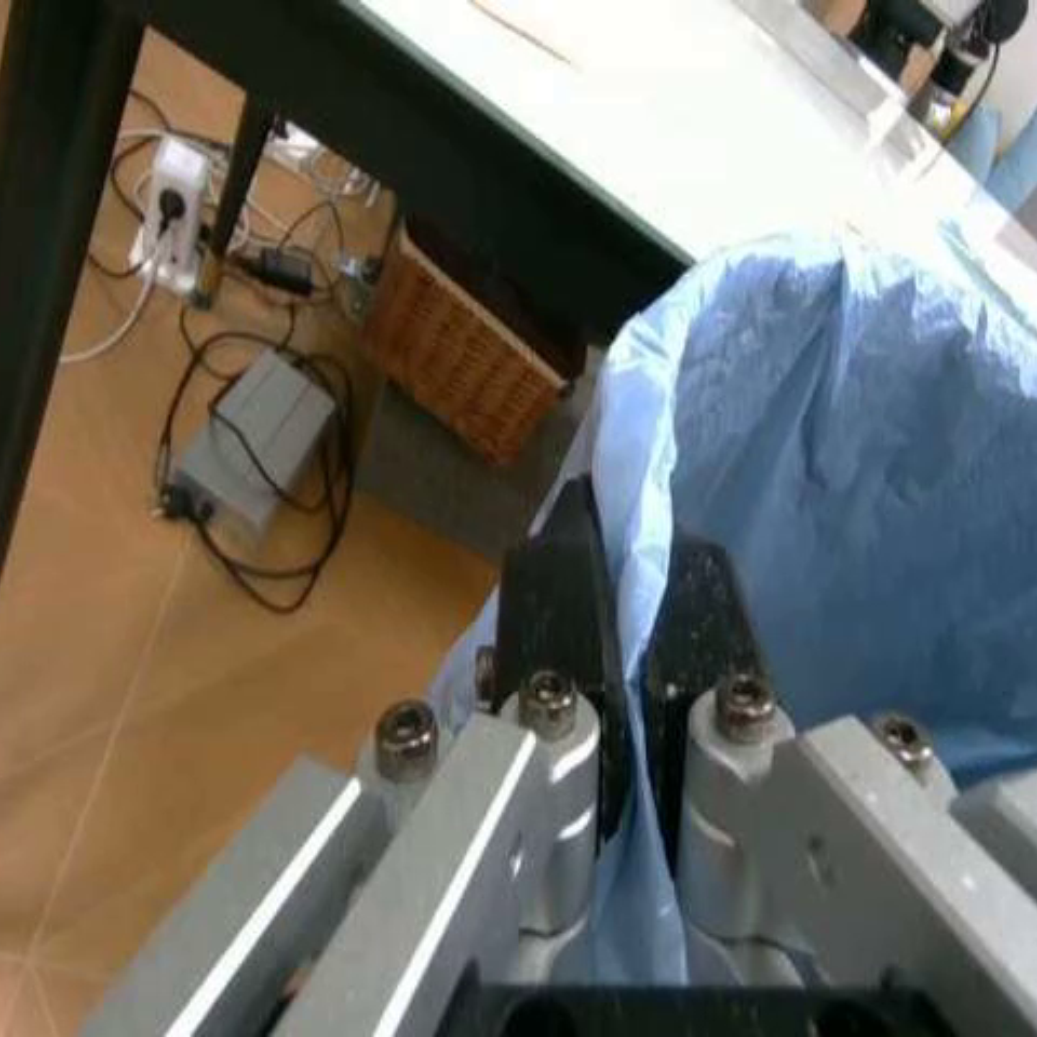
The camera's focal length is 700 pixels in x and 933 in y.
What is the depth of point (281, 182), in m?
1.40
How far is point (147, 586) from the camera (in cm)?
88.0
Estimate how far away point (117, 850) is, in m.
0.73
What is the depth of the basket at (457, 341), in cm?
106.5
